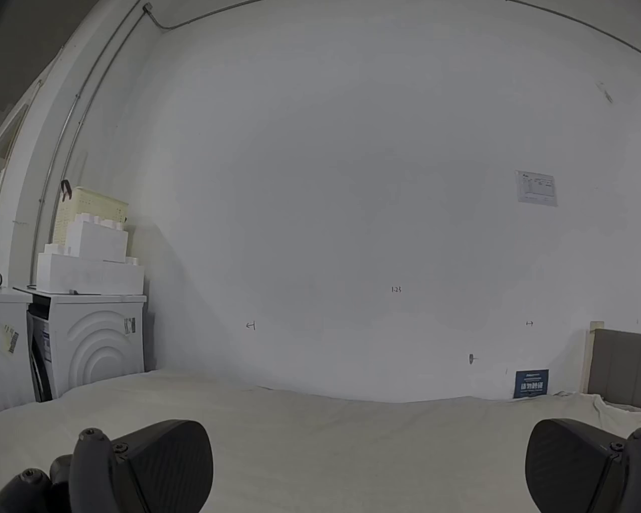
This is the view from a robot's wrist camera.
- Need to know the nearer one: pixel (200, 191) or pixel (245, 415).
= pixel (245, 415)
- Where along the depth axis is pixel (213, 335), counting from the camera, in feet? Number only.
= 4.3
- Give me the range from the camera to pixel (295, 340). Report lengths in feet. Number only.
= 4.0
- distance from camera to pixel (380, 130), in feet? Number only.
= 4.1
- How far does the camera sit from pixel (198, 217), in feet? Number only.
= 4.7
- Looking at this photo, what's the depth of pixel (483, 203), in feet? Number only.
= 3.6
- dist pixel (200, 191) to pixel (483, 203), in feet? Number only.
= 4.6
- Any idea how far pixel (198, 217) is from pixel (213, 335), in feet? Number only.
= 2.0
